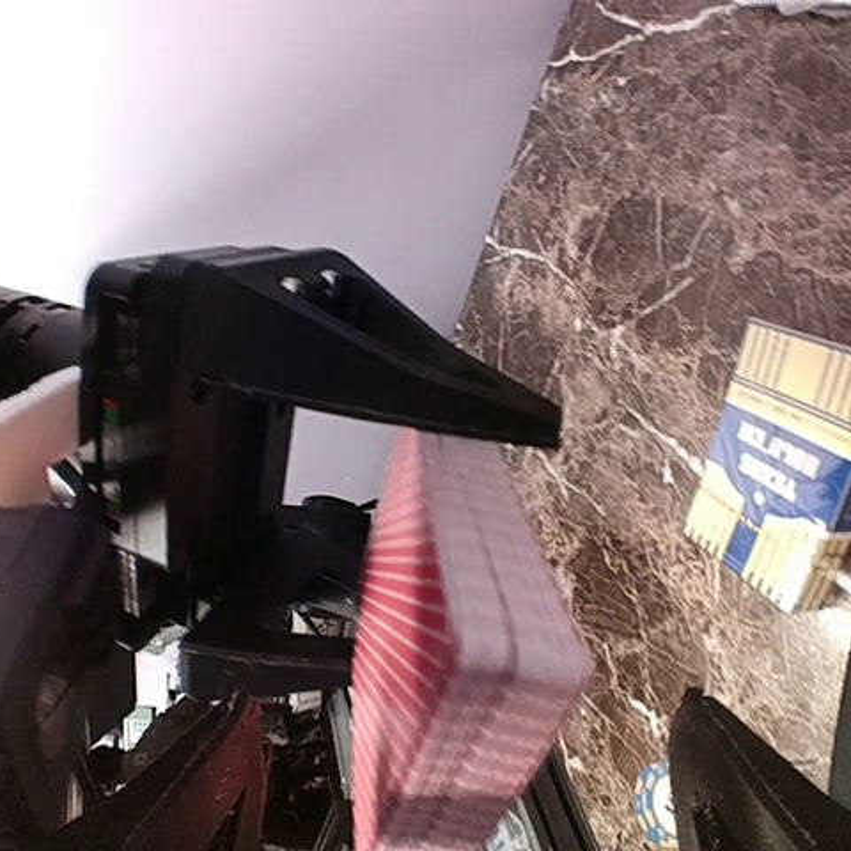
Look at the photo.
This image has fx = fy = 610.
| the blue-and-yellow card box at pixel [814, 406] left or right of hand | right |
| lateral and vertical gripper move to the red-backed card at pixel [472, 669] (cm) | 0.0 to the right and 3.3 up |
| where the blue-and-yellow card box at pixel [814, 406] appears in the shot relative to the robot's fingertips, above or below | above |
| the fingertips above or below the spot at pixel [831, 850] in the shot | above |
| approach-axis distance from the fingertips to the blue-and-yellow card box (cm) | 10.5 |
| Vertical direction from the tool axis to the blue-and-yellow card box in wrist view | up |
